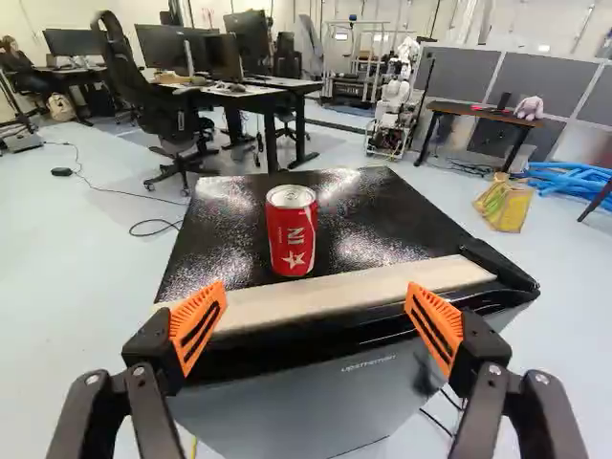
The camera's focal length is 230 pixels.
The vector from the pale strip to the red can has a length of 96 mm.
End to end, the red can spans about 115 mm.
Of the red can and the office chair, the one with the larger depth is the office chair.
